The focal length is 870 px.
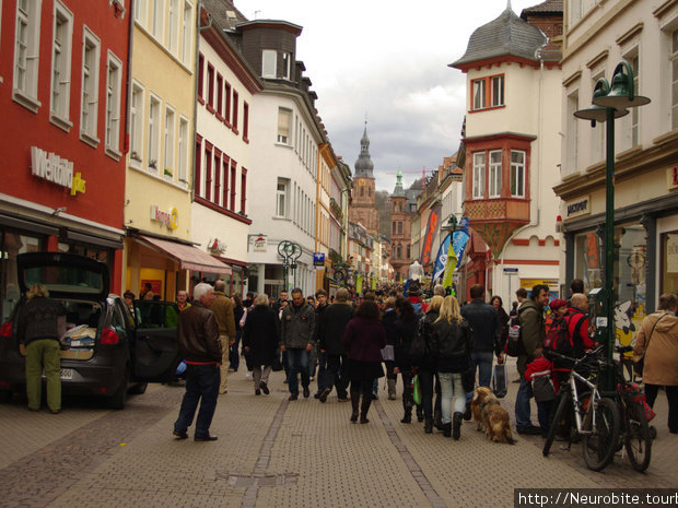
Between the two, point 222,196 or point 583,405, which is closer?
point 583,405

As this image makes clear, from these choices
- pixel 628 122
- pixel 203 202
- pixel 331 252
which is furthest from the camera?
pixel 331 252

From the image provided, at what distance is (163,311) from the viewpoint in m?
14.7

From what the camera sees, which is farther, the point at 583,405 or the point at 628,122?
the point at 628,122

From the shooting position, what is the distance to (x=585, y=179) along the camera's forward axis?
21.0m

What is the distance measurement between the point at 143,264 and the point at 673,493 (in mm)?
19644

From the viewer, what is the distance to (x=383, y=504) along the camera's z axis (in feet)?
22.6

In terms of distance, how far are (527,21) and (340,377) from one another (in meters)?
27.9

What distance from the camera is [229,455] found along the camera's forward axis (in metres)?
8.94

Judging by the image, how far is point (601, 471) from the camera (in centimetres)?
847

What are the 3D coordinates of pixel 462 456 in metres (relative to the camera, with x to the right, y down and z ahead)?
(1.33, 2.19, 9.40)

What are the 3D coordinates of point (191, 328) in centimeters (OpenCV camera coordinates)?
(-162, 82, 961)

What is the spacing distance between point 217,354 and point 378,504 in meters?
3.30

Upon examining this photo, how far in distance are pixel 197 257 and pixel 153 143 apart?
11.5 ft

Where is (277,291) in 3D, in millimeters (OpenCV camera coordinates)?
(-3226, 1943, 45388)

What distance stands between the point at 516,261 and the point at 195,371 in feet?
96.2

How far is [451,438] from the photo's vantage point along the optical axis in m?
10.7

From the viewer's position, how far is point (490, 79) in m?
36.5

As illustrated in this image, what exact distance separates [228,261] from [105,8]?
52.3ft

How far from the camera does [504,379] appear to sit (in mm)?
14217

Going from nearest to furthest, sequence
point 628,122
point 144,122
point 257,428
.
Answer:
point 257,428 → point 628,122 → point 144,122

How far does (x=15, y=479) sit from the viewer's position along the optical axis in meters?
7.30

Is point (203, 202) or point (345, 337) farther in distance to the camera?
point (203, 202)
